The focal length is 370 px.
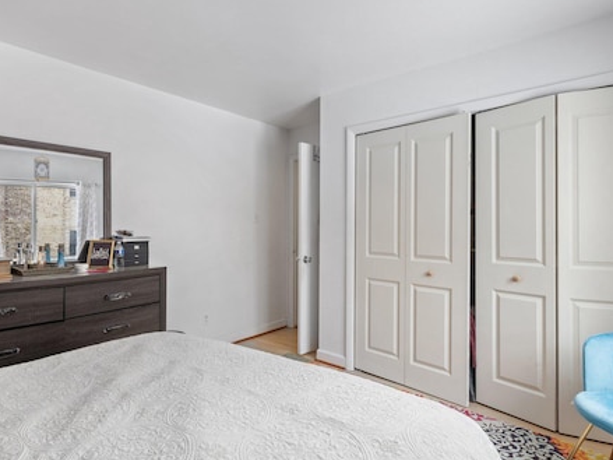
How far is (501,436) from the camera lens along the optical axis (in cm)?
247

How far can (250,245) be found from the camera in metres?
4.38

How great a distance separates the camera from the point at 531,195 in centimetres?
266

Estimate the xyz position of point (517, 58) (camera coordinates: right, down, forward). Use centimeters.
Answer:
(142, -118, 273)

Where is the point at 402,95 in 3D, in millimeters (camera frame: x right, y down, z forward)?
(769, -1107, 3172)

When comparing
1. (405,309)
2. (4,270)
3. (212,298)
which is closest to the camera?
(4,270)

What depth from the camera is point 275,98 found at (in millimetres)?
3651

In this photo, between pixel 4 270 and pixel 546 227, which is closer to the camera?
pixel 4 270

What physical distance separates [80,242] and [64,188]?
0.44 m

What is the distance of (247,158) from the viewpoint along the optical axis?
4.31m

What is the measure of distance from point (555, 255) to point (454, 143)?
1.00m

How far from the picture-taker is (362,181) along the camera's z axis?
3.40 metres

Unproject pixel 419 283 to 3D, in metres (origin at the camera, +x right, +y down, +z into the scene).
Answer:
(0.88, 0.42, 3.10)

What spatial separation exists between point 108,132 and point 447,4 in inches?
103

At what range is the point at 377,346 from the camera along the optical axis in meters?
3.34

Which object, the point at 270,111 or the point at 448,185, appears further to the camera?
the point at 270,111

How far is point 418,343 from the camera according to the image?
122 inches

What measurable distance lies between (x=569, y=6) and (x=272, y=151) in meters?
3.05

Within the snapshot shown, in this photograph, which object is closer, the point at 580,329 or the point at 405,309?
the point at 580,329

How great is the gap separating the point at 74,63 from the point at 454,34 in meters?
2.77

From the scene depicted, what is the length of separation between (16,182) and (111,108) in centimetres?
98

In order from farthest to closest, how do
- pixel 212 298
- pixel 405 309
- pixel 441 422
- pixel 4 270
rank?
pixel 212 298
pixel 405 309
pixel 4 270
pixel 441 422

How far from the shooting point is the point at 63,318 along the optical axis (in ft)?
7.21
